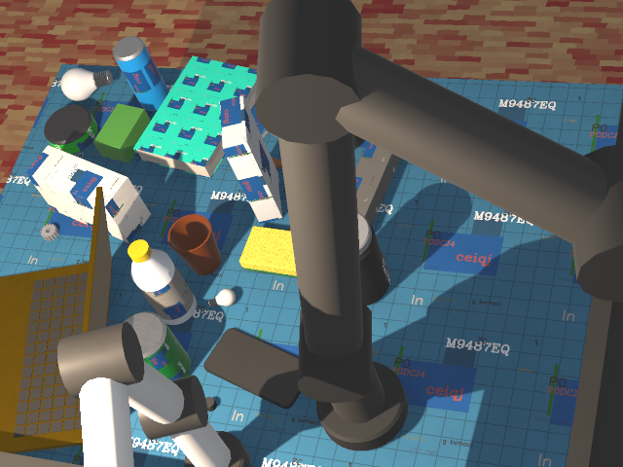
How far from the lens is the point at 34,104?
328.5cm

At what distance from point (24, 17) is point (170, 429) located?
7.882 ft

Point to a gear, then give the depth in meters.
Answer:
(50, 232), 1.851 meters

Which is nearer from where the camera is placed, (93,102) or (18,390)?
(18,390)

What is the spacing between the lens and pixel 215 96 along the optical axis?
1.897 m

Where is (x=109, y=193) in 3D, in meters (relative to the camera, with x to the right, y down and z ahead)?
(-0.303, -0.061, 1.744)

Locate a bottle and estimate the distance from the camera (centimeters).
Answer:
(161, 283), 162.1 centimeters

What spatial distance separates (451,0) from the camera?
3.113 m

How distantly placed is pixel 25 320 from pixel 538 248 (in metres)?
0.772

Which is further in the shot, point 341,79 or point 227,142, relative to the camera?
point 227,142

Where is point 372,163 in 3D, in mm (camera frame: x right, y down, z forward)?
(91, -104, 1736)

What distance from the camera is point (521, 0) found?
10.012 feet

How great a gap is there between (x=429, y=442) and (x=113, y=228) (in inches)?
23.96

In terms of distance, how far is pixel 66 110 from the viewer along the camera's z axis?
1.962 meters

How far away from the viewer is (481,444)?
1.488 meters

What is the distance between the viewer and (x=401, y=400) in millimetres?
1512

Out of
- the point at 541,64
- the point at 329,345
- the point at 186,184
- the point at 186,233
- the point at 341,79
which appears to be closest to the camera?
the point at 341,79

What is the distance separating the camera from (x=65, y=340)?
118.2 centimetres

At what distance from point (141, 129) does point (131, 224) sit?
19.5 centimetres
